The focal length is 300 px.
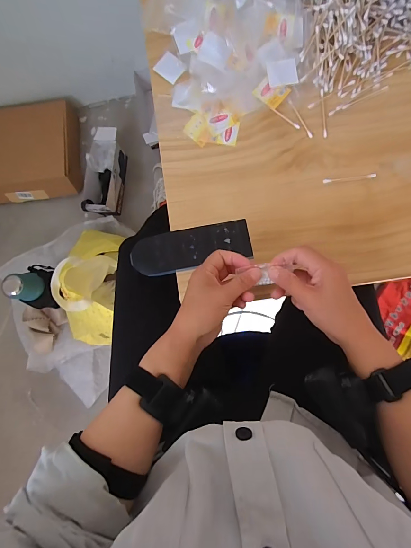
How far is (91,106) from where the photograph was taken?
1095 mm

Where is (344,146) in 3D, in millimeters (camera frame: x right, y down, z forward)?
(203, -186, 436)

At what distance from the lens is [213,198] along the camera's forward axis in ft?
1.460

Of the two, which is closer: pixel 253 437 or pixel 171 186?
pixel 253 437

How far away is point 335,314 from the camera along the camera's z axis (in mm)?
299

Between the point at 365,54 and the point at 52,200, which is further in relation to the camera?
the point at 52,200

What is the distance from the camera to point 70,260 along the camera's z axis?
671 millimetres

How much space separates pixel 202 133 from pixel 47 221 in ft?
2.742

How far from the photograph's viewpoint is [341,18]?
42.3 centimetres

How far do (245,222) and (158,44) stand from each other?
326mm

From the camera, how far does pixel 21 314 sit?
0.989 m

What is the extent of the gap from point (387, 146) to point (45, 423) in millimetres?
1201

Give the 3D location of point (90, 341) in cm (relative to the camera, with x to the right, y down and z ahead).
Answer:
(-34.8, 20.6, 90.3)

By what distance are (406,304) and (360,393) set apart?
30.22 inches

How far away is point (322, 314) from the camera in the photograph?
0.305 m

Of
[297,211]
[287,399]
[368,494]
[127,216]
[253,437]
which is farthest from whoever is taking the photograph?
[127,216]

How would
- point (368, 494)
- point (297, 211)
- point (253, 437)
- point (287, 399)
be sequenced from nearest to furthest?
point (368, 494) → point (253, 437) → point (287, 399) → point (297, 211)

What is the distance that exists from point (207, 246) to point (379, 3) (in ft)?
1.386

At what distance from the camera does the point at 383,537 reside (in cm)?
15.6

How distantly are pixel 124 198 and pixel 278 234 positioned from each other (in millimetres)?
752

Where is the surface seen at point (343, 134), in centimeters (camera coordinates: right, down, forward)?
(20.3, -20.6, 43.9)

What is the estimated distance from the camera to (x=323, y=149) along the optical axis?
1.436ft

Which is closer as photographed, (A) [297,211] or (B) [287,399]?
(B) [287,399]
